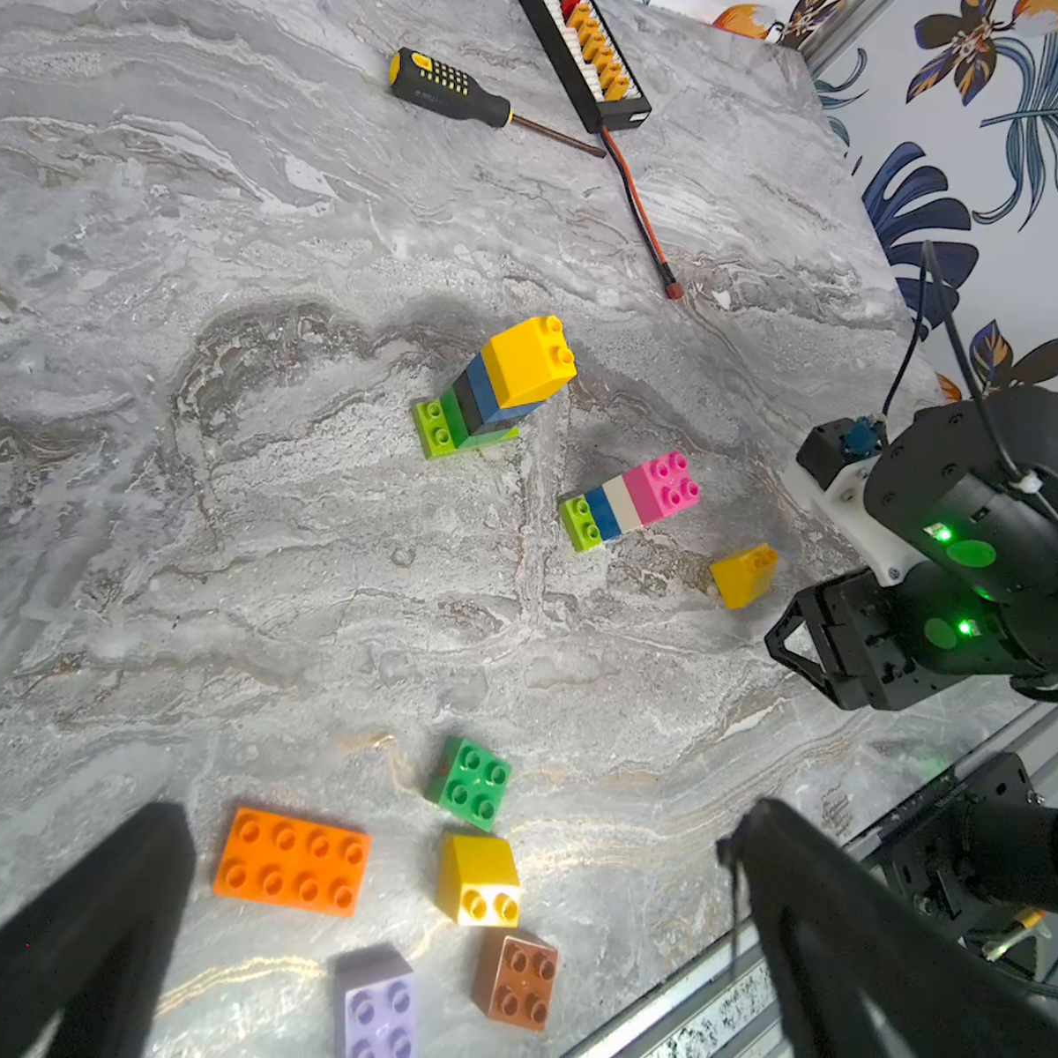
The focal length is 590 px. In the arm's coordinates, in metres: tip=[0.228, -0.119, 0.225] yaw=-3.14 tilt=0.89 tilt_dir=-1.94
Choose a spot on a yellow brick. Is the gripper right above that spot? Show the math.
Yellow brick: pixel (531, 361)
Spot straight below the gripper: (279, 764)
Gap right in the image ≈ 0.088 m
Gap up in the image ≈ 0.174 m
Image right, in the arm's axes = (cos(yaw), sin(yaw)) = (cos(-3.14), sin(-3.14)) = (-1.000, -0.002)
Image up, in the arm's axes = (-sin(yaw), cos(yaw)) = (0.002, -1.000)
Move = gap right × image right + gap up × image up = 0.088 × (-1.000, -0.002) + 0.174 × (0.002, -1.000) = (-0.088, -0.174) m
New position = tip + move = (0.228, -0.119) + (-0.088, -0.174) = (0.140, -0.293) m
Distance to move = √((-0.088)² + (-0.174)²) = 0.195 m
Lined up (within 0.02 m)? 0.195 ≥ 0.02, so no
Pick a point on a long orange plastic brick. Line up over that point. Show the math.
Long orange plastic brick: pixel (290, 861)
Spot straight below the gripper: (279, 764)
Gap right in the image ≈ 0.007 m
Gap up in the image ≈ -0.037 m
Image right, in the arm's axes = (cos(yaw), sin(yaw)) = (cos(-3.14), sin(-3.14)) = (-1.000, -0.002)
Image up, in the arm's axes = (-sin(yaw), cos(yaw)) = (0.002, -1.000)
Move = gap right × image right + gap up × image up = 0.007 × (-1.000, -0.002) + (-0.037) × (0.002, -1.000) = (-0.007, 0.037) m
New position = tip + move = (0.228, -0.119) + (-0.007, 0.037) = (0.221, -0.082) m
Distance to move = √((-0.007)² + 0.037²) = 0.038 m
Lined up to begin with (within 0.02 m)? 0.038 ≥ 0.02, so no
